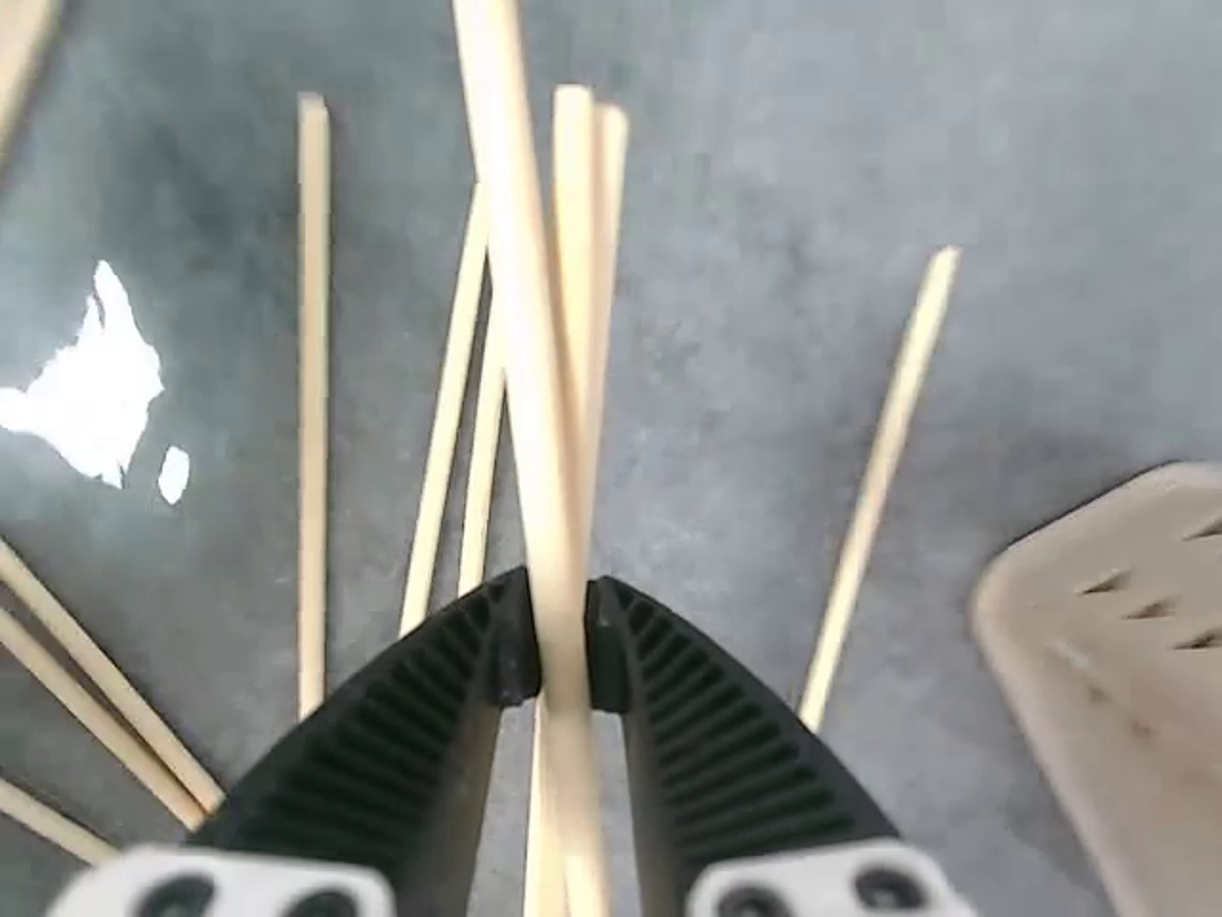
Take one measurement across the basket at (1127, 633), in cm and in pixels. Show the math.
Physical span ≈ 10.5 cm
Edges: (1095, 499), (1095, 866)
Span in pixels = 866 − 499 = 367 px
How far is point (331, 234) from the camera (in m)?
0.204
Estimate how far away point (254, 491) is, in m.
0.215
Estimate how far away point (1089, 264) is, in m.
0.214
